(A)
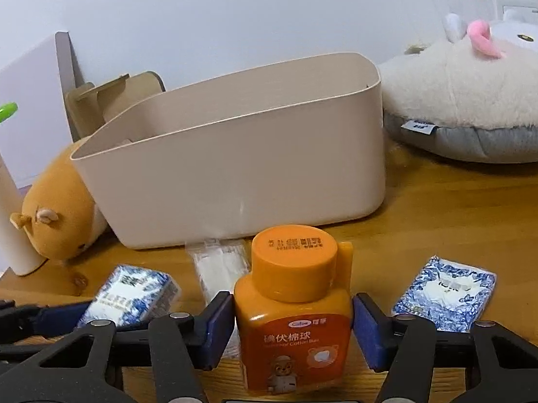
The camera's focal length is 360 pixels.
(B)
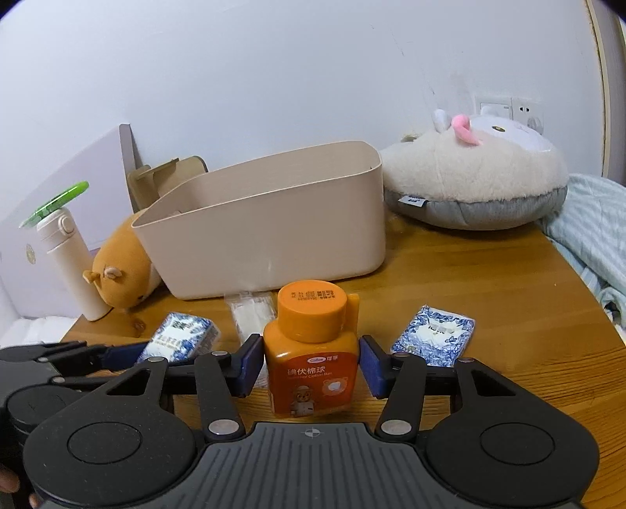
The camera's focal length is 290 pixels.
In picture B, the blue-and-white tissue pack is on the right.
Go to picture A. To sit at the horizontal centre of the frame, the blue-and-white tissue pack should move left.
